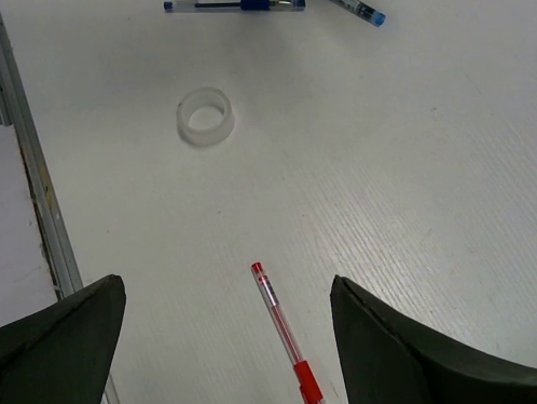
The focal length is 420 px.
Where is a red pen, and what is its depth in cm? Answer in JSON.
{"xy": [311, 390], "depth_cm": 30.7}
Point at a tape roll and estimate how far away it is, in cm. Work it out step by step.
Pixel: (205, 97)
Opposite edges: (177, 120), (233, 112)
Apparent size = sqrt((233 - 177)**2 + (120 - 112)**2) = 57 px
Real size ~ 5.2 cm
Depth = focal length * real size / apparent size = 420 * 5.2 / 57 = 38.3 cm
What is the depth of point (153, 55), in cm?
43.3
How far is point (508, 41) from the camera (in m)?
0.373
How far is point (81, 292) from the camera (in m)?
0.127
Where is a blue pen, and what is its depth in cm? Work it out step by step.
Pixel: (256, 3)
Opposite edges: (164, 6), (304, 3)
Apparent size = sqrt((304 - 164)**2 + (6 - 3)**2) = 140 px
Real size ~ 14.9 cm
Depth = focal length * real size / apparent size = 420 * 14.9 / 140 = 44.7 cm
